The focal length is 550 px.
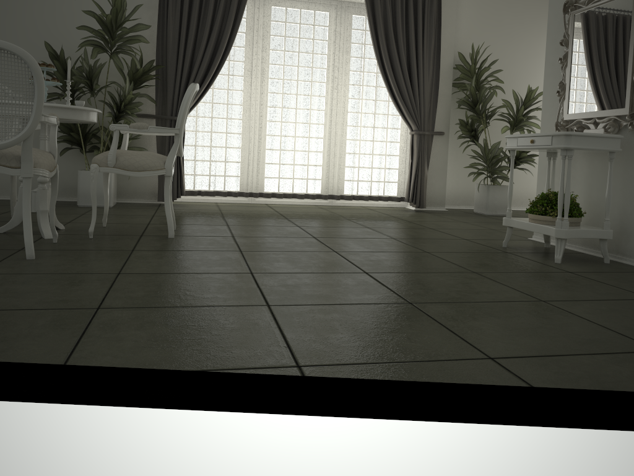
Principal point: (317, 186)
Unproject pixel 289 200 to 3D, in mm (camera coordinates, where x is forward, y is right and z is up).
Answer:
(6665, -336, -173)

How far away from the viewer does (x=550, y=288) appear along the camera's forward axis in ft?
8.63

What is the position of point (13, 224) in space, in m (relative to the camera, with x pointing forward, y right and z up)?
(3.54, -1.97, -0.25)

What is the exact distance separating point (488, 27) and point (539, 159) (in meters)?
3.39

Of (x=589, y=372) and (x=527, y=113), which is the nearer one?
(x=589, y=372)

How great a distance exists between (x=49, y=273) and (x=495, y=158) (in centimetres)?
506

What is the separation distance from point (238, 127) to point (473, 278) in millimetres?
3905

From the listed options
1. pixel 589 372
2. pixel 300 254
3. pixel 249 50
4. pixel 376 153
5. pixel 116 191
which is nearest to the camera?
pixel 589 372

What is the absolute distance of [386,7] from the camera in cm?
629

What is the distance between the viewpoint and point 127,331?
5.66ft

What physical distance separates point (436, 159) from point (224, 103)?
267 centimetres

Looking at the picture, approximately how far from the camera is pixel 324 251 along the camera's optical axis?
133 inches

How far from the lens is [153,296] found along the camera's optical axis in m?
2.16

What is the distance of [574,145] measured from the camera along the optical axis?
330 centimetres

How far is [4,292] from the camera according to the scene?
211cm

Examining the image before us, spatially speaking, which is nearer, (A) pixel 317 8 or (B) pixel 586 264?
(B) pixel 586 264

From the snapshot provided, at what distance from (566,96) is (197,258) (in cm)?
287

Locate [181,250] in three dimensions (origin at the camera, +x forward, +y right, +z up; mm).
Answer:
(3195, -794, -376)

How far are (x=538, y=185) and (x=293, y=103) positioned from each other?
116 inches

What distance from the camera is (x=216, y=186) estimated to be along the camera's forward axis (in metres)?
6.17

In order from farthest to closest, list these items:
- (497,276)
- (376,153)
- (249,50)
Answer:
1. (376,153)
2. (249,50)
3. (497,276)

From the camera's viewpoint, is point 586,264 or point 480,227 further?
point 480,227

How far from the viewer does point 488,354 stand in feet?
5.46
